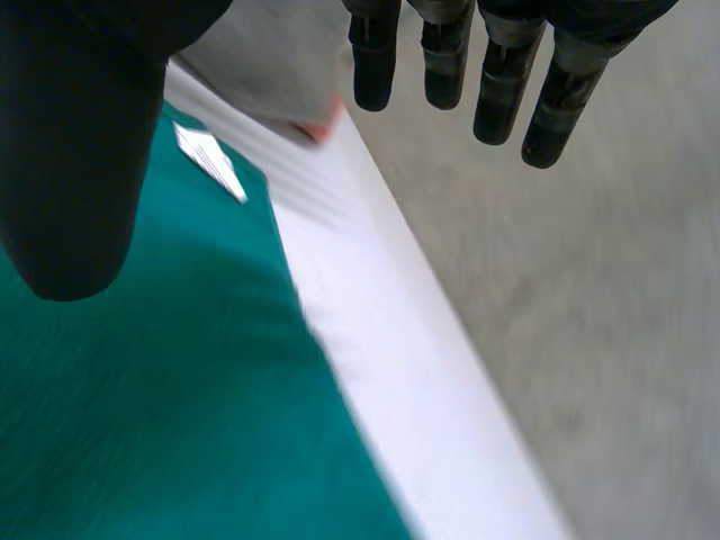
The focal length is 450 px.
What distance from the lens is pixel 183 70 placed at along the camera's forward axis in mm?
353

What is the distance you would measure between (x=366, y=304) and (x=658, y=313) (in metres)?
0.398

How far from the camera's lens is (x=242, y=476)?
7.96 inches

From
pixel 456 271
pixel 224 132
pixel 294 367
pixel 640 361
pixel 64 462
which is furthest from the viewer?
pixel 456 271

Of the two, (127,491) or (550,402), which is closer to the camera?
(127,491)

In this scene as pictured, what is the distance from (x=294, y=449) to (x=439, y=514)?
0.175 meters

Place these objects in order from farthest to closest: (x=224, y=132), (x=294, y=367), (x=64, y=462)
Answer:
(x=224, y=132), (x=294, y=367), (x=64, y=462)

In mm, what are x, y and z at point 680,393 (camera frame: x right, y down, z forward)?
(390, 153, 528)

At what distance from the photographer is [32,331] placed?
152 mm

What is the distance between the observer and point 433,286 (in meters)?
0.730

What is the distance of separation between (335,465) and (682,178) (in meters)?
0.601

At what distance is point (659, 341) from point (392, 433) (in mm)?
411

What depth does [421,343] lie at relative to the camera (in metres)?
0.518

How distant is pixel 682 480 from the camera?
50.6cm

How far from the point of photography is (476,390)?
0.615 metres

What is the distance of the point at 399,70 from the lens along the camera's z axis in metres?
0.892

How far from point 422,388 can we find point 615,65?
58.6cm

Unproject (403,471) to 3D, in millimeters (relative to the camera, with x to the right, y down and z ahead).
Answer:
(36, 155, 333)

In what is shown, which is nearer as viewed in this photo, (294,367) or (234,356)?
(234,356)

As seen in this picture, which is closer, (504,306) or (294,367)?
(294,367)

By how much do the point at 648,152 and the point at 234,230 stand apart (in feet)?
1.997

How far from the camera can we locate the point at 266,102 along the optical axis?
43.0 centimetres

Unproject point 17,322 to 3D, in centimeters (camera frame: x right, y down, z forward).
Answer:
(-11.6, 1.9, 15.1)
